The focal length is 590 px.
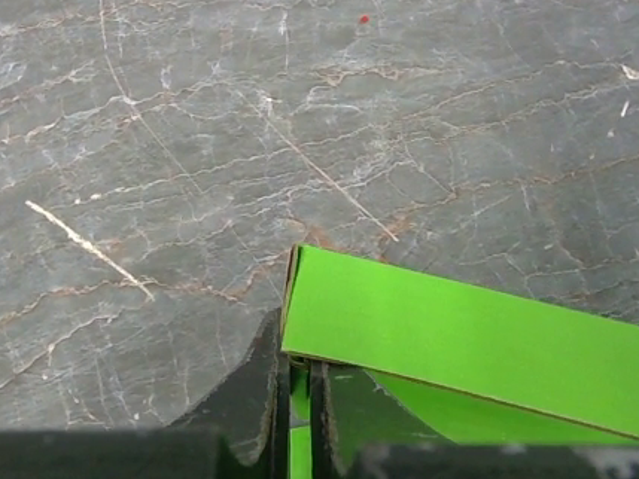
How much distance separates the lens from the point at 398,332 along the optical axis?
4.35 inches

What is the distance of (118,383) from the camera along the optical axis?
19.4 centimetres

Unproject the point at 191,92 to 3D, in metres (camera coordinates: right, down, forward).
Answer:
(-0.053, -0.060, 0.241)

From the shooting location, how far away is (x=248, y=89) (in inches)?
9.43

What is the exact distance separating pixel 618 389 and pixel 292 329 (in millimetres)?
61

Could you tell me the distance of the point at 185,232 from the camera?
0.706ft

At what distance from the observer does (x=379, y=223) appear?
0.691ft

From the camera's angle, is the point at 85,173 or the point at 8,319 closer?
the point at 8,319

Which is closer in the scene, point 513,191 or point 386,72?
point 513,191

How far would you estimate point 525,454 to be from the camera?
0.033 metres

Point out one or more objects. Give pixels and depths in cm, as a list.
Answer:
- raised green panel (528, 357): 10.8 cm

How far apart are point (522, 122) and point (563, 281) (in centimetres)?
6.5

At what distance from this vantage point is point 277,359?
4.38 inches

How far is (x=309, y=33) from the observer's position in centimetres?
24.9

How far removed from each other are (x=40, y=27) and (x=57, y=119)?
5.4 centimetres

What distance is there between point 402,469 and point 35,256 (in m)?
0.215

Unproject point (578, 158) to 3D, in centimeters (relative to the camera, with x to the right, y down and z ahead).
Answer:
(9.5, -3.0, 21.5)

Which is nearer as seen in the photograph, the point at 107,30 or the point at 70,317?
the point at 70,317
